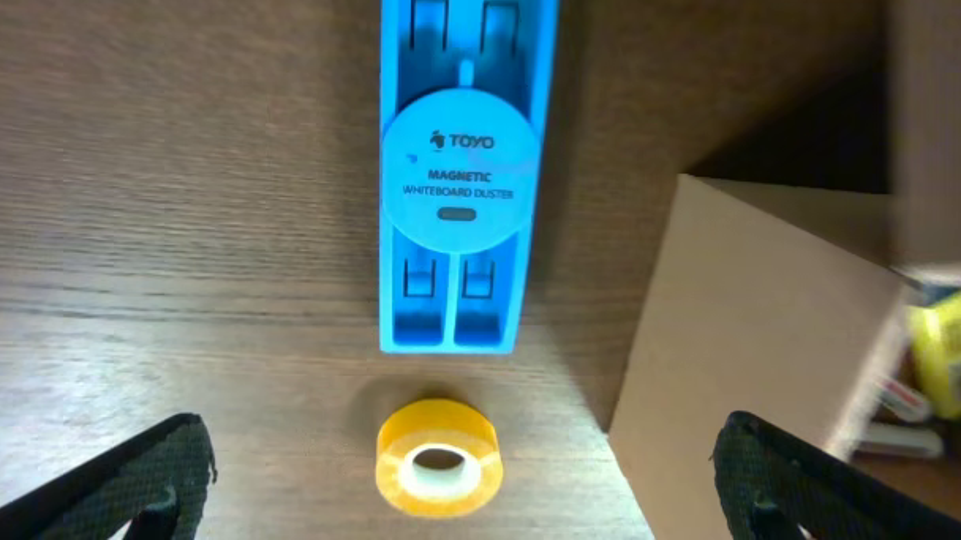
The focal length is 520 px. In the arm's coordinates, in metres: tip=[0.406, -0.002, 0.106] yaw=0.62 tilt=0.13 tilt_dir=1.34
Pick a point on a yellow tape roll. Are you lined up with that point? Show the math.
Yellow tape roll: at (433, 428)
Spot straight below the gripper: (443, 259)
Offset right in the picture ≈ -0.005 m
Offset up in the picture ≈ -0.081 m
Picture right, in the arm's axes = (cos(yaw), sin(yaw)) = (cos(0.62), sin(0.62)) = (0.814, 0.581)
Picture up, in the arm's axes = (-sin(yaw), cos(yaw)) = (-0.581, 0.814)
Move = offset right × picture right + offset up × picture up = -0.005 × (0.814, 0.581) + (-0.081) × (-0.581, 0.814) = (0.043, -0.069) m
New position = tip + move = (0.406, -0.002) + (0.043, -0.069) = (0.449, -0.071) m
Length of the move = √(0.043² + (-0.069)²) = 0.081 m
Lined up (within 0.02 m)? 0.081 ≥ 0.02, so no
